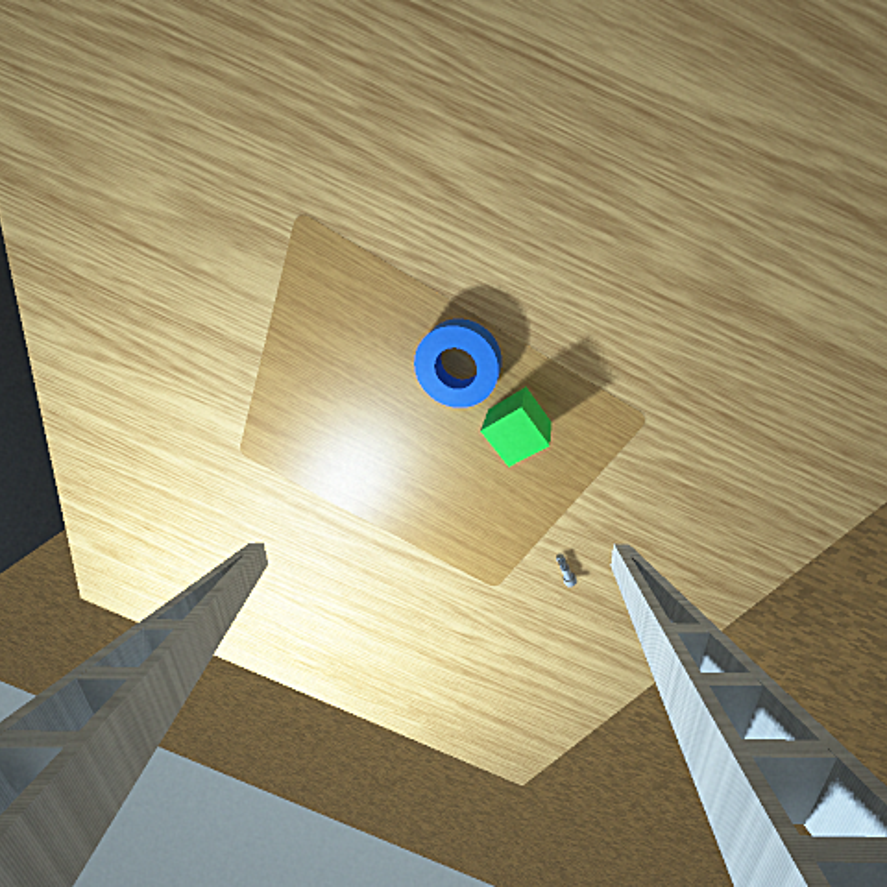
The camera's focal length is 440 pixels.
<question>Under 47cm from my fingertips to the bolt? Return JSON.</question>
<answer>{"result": true}</answer>
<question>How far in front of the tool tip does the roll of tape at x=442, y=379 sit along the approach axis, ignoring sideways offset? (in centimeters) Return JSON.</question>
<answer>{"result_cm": 23.4}</answer>
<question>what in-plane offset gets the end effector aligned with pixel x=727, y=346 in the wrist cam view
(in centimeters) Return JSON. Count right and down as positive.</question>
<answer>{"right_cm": 17.8, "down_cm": -1.6}</answer>
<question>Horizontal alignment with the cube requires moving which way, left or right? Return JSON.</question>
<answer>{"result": "right"}</answer>
